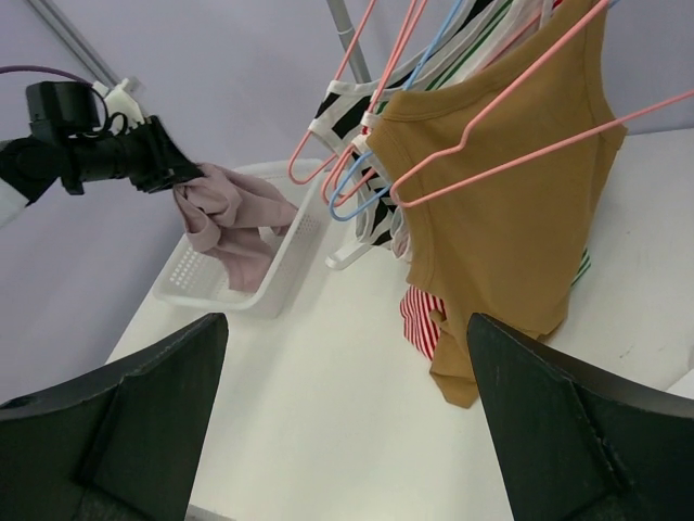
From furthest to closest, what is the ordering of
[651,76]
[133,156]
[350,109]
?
[651,76] → [133,156] → [350,109]

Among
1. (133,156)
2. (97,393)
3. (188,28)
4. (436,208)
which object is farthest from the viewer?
(188,28)

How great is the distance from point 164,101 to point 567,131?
84.0 centimetres

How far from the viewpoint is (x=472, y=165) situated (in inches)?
15.84

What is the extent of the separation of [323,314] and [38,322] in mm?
558

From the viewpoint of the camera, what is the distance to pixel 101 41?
844mm

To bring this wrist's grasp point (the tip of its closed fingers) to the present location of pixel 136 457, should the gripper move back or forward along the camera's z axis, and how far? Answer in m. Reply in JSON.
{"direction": "back", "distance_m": 0.063}

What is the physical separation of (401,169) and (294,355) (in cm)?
43.0

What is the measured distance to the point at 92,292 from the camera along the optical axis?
0.899 meters

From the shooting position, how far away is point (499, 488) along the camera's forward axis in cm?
48.2

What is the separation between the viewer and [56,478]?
64 mm

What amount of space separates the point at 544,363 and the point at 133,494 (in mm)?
92

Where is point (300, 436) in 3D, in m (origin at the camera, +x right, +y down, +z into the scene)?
(-0.073, 0.248, 0.613)

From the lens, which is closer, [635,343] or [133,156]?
[635,343]

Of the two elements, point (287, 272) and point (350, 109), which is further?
point (287, 272)

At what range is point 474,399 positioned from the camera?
1.792 feet

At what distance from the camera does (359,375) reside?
0.637 meters

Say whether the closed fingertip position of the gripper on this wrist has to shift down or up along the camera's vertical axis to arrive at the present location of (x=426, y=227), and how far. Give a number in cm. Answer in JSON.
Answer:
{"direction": "up", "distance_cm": 5.6}

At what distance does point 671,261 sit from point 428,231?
1.255 feet

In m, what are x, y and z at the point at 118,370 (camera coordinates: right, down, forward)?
(-0.051, 0.023, 0.092)

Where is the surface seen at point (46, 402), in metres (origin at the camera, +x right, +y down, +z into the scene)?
(-0.053, 0.024, 0.073)

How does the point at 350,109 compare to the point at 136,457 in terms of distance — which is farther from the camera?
the point at 350,109

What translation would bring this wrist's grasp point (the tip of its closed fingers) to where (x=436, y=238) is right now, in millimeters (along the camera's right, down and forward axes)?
(86, -46, 272)

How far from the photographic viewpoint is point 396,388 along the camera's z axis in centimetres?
60.3

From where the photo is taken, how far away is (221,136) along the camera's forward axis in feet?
3.214

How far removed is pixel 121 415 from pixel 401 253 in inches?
16.99

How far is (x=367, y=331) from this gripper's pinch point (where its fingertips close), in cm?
53.6
